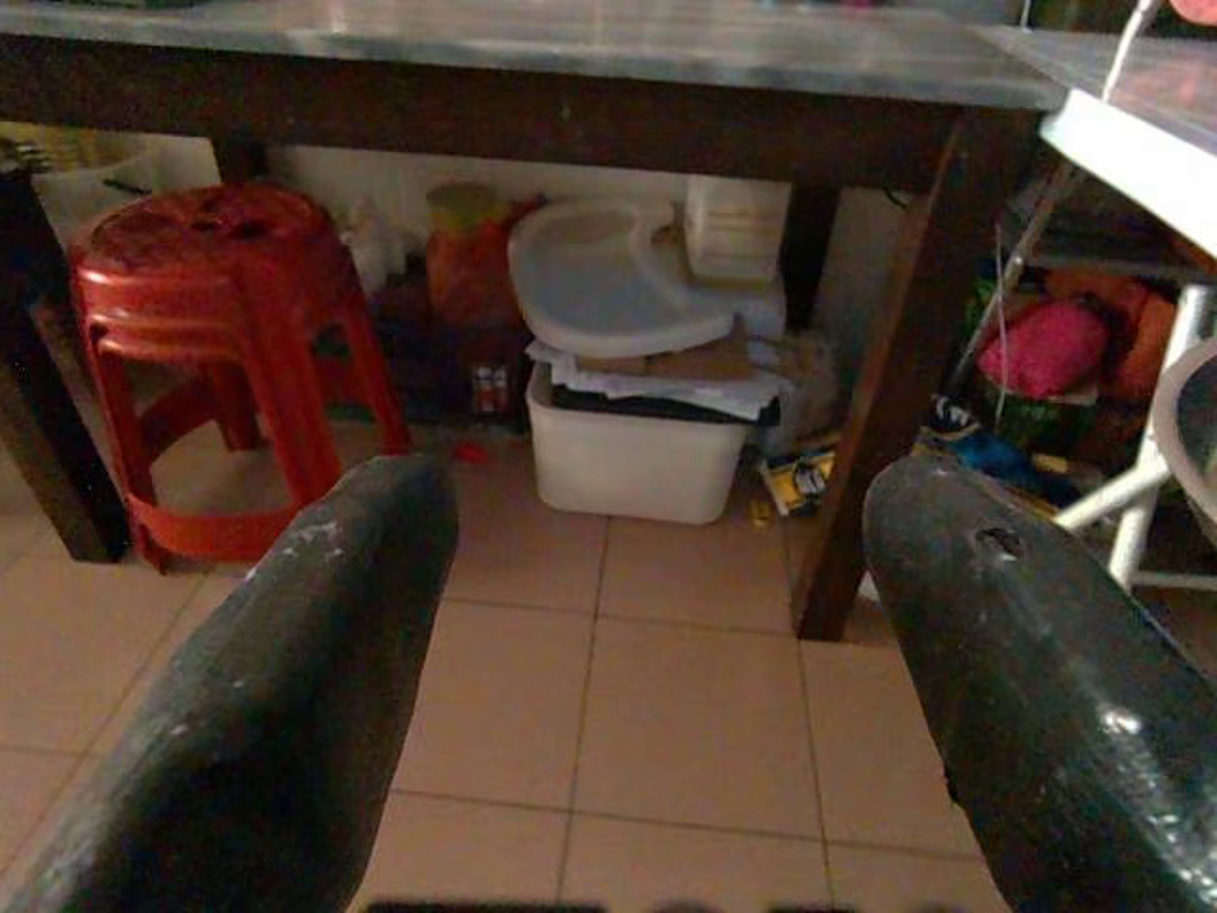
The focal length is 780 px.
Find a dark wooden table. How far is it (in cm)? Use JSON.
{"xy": [571, 75], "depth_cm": 57.6}
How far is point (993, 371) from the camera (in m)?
1.091
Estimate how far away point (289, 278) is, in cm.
82.3
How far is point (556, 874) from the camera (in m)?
0.792
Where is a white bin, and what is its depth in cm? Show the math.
Pixel: (636, 446)
Edges: (533, 443), (730, 484)
Apparent size = sqrt((730 - 533)**2 + (484 - 443)**2) = 201 px
True size ~ 28.0 cm
Distance from the camera = focal length * true size / apparent size = 780 * 28.0 / 201 = 108.7 cm
